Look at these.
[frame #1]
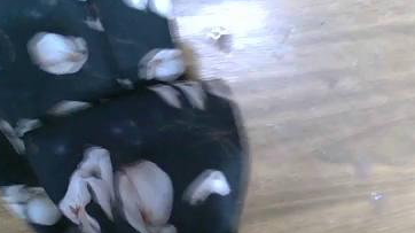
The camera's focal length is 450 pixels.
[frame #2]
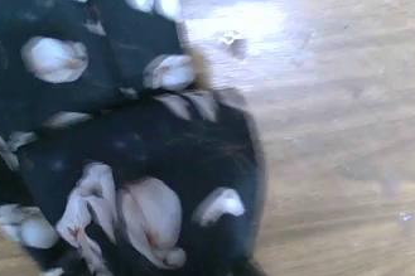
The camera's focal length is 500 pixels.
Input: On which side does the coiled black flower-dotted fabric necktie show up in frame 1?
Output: Left
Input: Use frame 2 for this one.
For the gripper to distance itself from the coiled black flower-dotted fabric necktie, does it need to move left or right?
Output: Right
